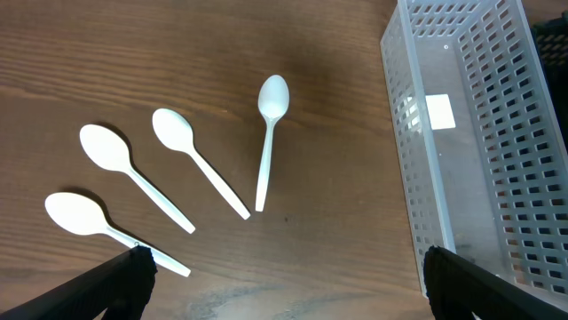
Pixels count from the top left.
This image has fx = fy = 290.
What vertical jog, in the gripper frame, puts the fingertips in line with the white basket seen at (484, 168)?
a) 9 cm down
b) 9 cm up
a) 9 cm down
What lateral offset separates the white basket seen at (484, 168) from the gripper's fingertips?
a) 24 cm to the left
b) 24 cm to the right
b) 24 cm to the right
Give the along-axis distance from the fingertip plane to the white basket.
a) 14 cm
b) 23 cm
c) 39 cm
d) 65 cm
b) 23 cm
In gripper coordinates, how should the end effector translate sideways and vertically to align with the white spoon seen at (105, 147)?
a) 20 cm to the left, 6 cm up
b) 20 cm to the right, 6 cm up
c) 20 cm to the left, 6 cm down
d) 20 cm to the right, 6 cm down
c) 20 cm to the left, 6 cm down
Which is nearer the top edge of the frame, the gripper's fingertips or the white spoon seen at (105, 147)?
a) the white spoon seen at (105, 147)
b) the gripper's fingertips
a) the white spoon seen at (105, 147)
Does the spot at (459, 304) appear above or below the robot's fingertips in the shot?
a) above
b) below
b) below
